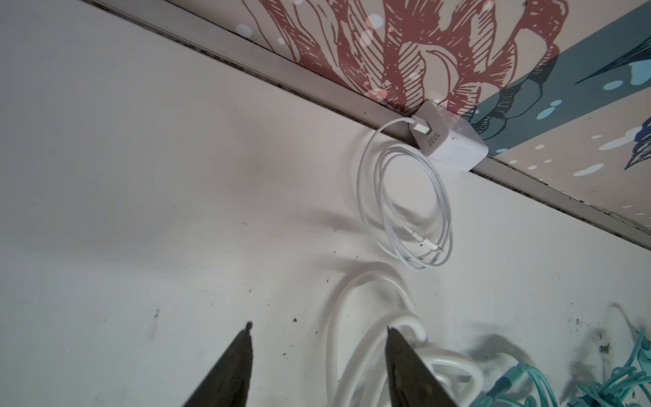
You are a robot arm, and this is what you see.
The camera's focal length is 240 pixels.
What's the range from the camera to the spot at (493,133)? Estimated at 26.5cm.
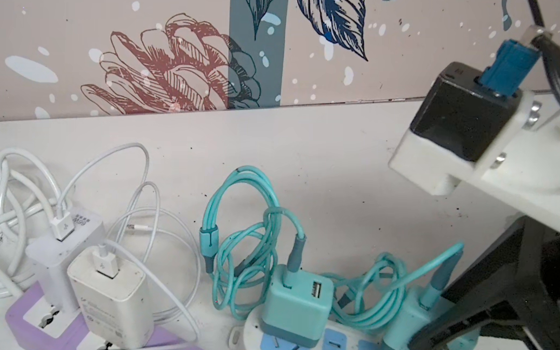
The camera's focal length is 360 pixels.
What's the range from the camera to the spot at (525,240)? Estimated at 19.0cm.
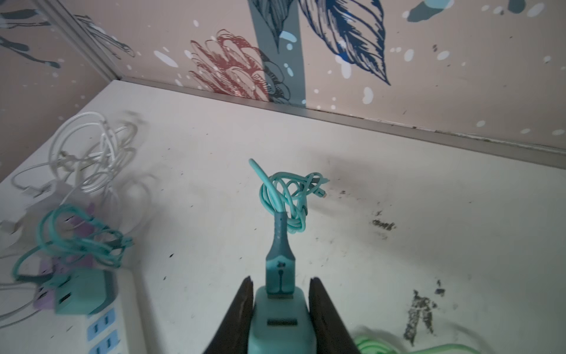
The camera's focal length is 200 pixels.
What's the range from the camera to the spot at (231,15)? Estimated at 33.5cm.
